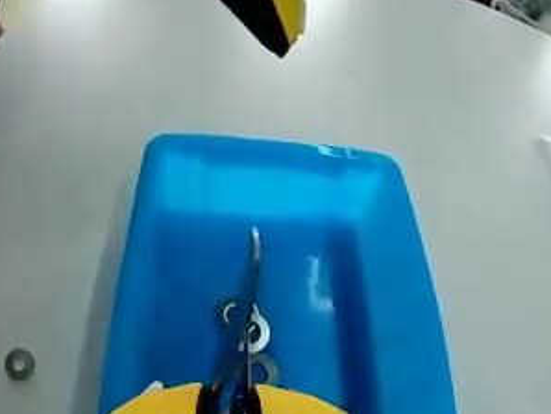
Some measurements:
Input: Tell me the distance from the viewpoint to the spot at (306,150).
[A] 86 mm [B] 407 mm [C] 187 mm [D] 39 mm
Output: C
Input: Tell me the distance from the viewpoint to the spot at (374,326).
[A] 85 mm [B] 40 mm [C] 380 mm [D] 180 mm
Output: D
Input: Tell me the distance from the viewpoint to the spot at (215,328).
[A] 118 mm [B] 173 mm
Output: B
Input: Tell me the distance from the viewpoint to the spot at (324,309).
[A] 88 mm [B] 190 mm
Output: B
Input: Tell me the distance from the viewpoint to the spot at (117,100).
[A] 262 mm [B] 466 mm [C] 148 mm
Output: A
Input: Tell me the distance from the viewpoint to the spot at (102,0).
[A] 248 mm [B] 831 mm [C] 371 mm [D] 555 mm
Output: C
